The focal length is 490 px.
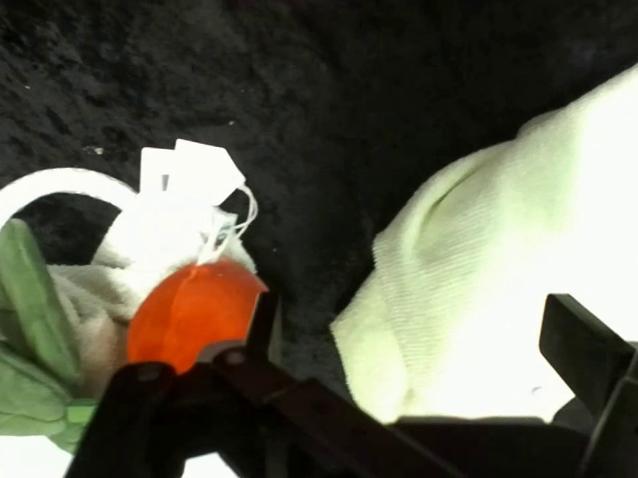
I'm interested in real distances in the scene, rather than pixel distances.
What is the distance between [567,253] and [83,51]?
26.8cm

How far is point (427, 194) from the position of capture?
0.255m

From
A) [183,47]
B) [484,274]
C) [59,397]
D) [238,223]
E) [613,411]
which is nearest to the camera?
[613,411]

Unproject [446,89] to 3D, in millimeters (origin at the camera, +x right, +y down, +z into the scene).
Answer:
(69, -80, 262)

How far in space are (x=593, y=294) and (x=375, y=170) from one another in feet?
0.436

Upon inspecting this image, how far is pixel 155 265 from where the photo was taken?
265mm

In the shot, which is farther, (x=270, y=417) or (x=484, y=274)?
(x=484, y=274)

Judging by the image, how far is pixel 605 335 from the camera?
0.127m

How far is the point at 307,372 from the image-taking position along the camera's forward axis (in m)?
0.314

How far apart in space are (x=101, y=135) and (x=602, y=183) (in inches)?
10.29

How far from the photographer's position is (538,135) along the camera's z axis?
0.240 m

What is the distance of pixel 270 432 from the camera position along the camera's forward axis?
0.093 meters

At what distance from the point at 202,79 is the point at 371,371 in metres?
0.183

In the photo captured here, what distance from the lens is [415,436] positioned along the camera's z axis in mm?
89

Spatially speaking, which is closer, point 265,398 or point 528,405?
point 265,398

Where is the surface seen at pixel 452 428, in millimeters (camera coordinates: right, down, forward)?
(26, 37, 94)

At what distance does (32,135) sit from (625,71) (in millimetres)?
309

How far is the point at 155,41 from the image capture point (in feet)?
0.837

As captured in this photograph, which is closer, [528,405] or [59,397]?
[59,397]

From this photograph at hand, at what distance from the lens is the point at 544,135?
238mm

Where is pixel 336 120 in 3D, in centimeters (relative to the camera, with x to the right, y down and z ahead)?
(1.0, -6.5, 26.7)

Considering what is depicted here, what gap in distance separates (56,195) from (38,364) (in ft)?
0.367

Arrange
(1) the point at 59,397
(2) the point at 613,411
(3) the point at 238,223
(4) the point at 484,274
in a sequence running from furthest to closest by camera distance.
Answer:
(3) the point at 238,223 > (4) the point at 484,274 > (1) the point at 59,397 > (2) the point at 613,411
